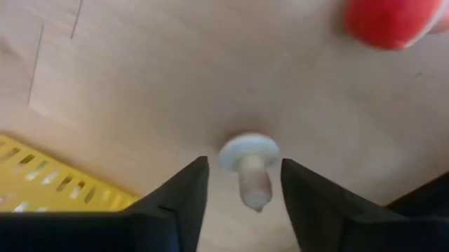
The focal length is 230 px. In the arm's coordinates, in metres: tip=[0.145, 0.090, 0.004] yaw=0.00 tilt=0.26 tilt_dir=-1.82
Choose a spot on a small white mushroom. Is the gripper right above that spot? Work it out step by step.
Small white mushroom: pixel (250, 166)
Spot straight below the gripper: (248, 166)
Error right in the image ≈ 0.001 m
Error up in the image ≈ 0.005 m
Image right, in the arm's axes = (cos(yaw), sin(yaw)) = (cos(0.00), sin(0.00)) = (1.000, 0.000)
Image up, in the arm's axes = (-sin(yaw), cos(yaw)) = (0.000, 1.000)
Move = error right × image right + error up × image up = 0.001 × (1.000, 0.000) + 0.005 × (0.000, 1.000) = (0.001, 0.005) m
New position = tip + move = (0.145, 0.090) + (0.001, 0.005) = (0.146, 0.095) m
Length of the move = √(0.001² + 0.005²) = 0.005 m
Lined up (within 0.02 m)? 0.005 < 0.02, so yes
